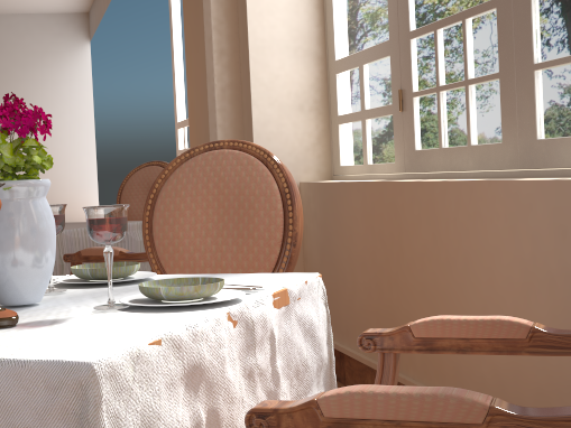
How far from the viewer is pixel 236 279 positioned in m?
1.62

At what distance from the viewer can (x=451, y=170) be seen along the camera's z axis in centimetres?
321

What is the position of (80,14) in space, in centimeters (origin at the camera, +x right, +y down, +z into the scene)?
(-383, -373, 1835)

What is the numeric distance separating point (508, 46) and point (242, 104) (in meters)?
1.86

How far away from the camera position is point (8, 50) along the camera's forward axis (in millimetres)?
18025

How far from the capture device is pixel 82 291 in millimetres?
1540

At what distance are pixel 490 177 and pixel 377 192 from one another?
57cm

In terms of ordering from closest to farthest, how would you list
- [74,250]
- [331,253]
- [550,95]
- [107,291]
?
[107,291] → [550,95] → [74,250] → [331,253]

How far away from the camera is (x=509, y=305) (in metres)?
2.57

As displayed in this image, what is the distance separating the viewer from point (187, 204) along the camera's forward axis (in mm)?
2282

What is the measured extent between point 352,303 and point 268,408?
2741mm

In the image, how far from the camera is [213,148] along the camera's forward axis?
2317 mm

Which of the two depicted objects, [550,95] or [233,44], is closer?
[550,95]

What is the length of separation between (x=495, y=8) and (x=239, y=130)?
5.98ft

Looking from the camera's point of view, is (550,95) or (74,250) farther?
(74,250)

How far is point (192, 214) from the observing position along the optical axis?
2277mm

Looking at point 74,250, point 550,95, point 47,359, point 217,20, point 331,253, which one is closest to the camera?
point 47,359

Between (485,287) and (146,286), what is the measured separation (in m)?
1.51

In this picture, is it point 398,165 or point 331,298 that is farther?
point 331,298

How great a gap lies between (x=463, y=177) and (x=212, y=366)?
206cm

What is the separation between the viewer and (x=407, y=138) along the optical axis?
354 centimetres

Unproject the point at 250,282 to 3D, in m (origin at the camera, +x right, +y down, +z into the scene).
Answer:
(-0.05, 0.11, 1.56)

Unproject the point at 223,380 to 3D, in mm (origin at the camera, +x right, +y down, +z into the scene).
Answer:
(-76, 204, 1222)
